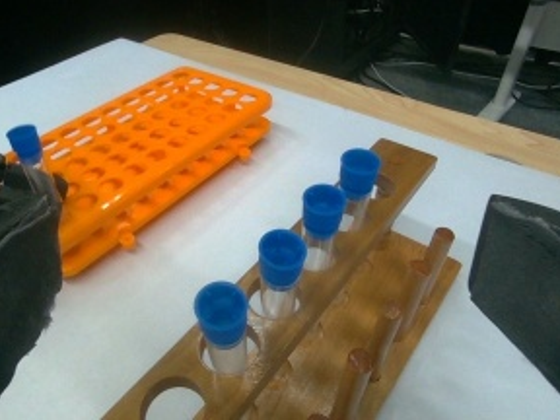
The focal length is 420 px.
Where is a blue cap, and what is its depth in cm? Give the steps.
Position in the image: (220, 306)
Edges: (221, 282), (221, 347)
Size in pixels = 347 - 282 = 65 px
Actual size ≈ 1.9 cm
Depth = focal length × actual size / size in pixels = 420 × 1.9 / 65 = 12.3 cm
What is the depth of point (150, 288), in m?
0.290
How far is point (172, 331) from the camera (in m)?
0.263
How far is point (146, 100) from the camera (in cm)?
40.0
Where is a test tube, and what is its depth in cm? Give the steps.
Position in the image: (282, 249)
Edges: (261, 274), (300, 274)
Size in pixels = 300 - 261 = 39 px
Actual size ≈ 1.3 cm
Depth = focal length × actual size / size in pixels = 420 × 1.3 / 39 = 14.0 cm
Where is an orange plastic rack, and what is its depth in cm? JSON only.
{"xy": [135, 152], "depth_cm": 33.4}
